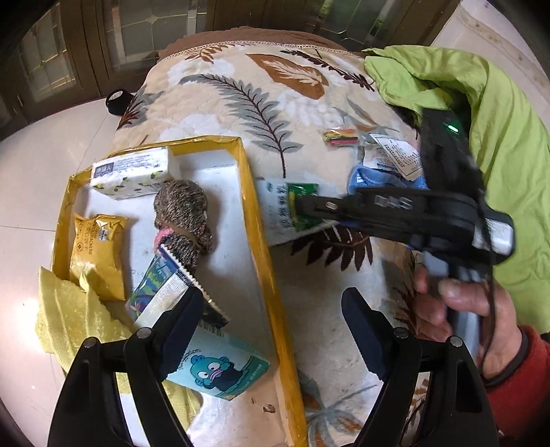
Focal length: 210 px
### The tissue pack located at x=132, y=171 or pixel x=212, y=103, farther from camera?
pixel x=212, y=103

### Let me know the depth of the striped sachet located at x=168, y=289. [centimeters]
12.5 cm

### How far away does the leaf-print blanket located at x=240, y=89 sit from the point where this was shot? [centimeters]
24.7 cm

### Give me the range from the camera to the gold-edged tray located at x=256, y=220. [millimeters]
147 mm

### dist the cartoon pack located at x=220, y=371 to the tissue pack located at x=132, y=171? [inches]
5.9 in

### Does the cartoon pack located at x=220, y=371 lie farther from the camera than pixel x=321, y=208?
no

